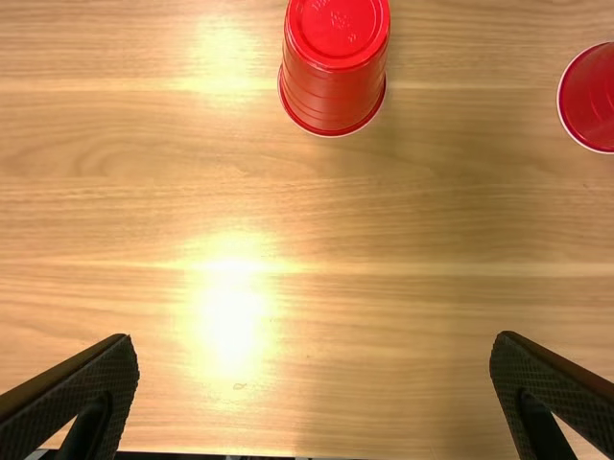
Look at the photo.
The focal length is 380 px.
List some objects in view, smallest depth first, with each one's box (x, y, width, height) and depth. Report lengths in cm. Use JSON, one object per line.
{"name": "red plastic cup", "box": [278, 0, 112, 137], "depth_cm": 23.5}
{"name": "red plastic cup", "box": [557, 43, 57, 111], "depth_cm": 30.2}

